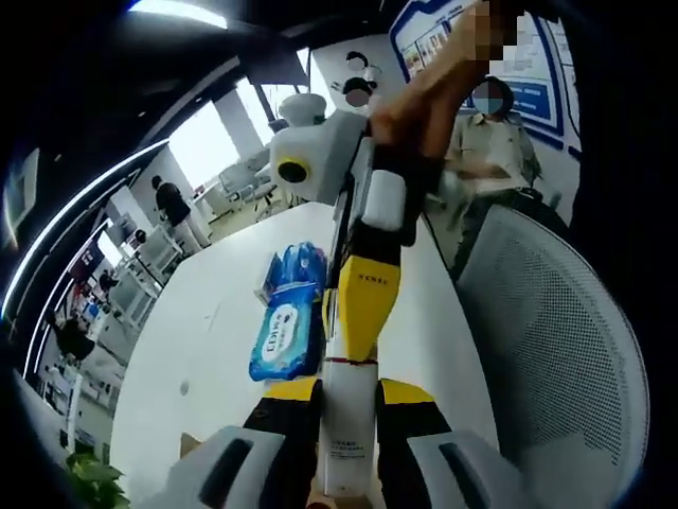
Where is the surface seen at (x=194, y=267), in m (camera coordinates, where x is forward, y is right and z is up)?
(0.815, -0.682, 0.036)

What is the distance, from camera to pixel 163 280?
227.7cm

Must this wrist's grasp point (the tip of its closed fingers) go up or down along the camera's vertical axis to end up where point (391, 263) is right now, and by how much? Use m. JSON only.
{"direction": "up", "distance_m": 0.056}

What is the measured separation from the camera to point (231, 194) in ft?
11.37

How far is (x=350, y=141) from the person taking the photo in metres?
0.13

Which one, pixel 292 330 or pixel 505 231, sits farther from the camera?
pixel 292 330

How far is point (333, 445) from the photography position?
3.35 inches

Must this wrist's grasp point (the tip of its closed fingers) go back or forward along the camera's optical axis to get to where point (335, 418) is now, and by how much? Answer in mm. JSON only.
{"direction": "back", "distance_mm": 33}

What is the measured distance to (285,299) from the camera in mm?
391

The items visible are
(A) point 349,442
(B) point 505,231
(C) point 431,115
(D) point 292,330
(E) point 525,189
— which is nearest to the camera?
(A) point 349,442

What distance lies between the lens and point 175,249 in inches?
91.32

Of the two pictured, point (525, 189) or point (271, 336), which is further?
point (525, 189)

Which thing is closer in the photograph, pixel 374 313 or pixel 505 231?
pixel 374 313

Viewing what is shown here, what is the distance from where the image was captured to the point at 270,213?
273.2 centimetres

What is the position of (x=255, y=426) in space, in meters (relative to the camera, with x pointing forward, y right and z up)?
(0.056, -0.030, -0.049)

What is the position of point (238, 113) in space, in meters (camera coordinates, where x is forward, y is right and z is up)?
(2.983, -2.061, 3.024)

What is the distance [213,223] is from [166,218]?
1591 mm

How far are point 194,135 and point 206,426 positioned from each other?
497.4cm

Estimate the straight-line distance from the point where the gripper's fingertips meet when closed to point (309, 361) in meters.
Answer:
0.20

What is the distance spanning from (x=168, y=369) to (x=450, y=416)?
26.29 inches

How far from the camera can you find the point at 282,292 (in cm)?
40.7

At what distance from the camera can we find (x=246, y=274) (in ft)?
1.94

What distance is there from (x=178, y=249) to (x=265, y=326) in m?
2.96

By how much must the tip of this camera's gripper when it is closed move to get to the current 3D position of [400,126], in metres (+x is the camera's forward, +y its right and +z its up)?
(0.004, 0.039, 0.155)

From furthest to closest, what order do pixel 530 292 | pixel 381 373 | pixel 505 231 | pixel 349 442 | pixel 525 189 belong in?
pixel 525 189 > pixel 381 373 > pixel 505 231 > pixel 530 292 > pixel 349 442

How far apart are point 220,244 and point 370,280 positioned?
0.96 m

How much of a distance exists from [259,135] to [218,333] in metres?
4.28
